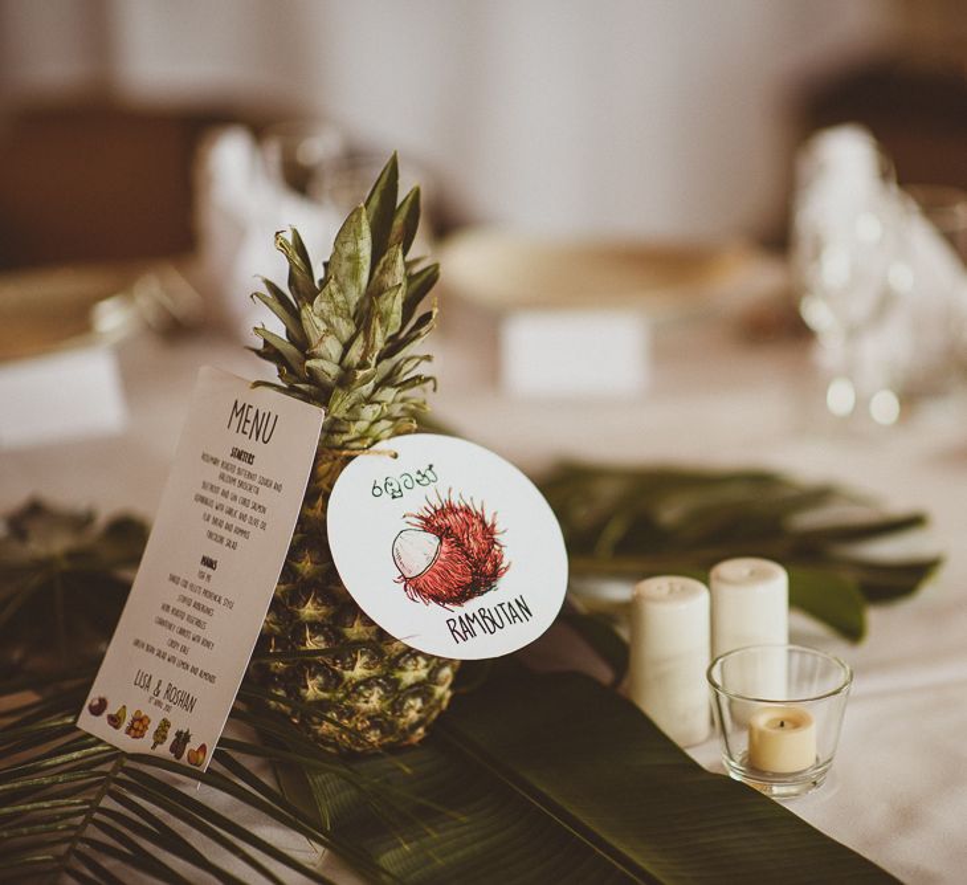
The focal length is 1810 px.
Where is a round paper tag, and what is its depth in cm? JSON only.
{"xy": [447, 547], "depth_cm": 86.0}
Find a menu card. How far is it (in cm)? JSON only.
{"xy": [205, 570], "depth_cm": 85.6}
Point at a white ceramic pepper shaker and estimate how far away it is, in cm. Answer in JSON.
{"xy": [670, 656], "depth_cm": 89.9}
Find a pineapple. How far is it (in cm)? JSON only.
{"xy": [359, 415], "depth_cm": 84.4}
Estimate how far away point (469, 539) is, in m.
0.86
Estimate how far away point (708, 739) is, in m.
0.92
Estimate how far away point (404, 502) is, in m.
0.85
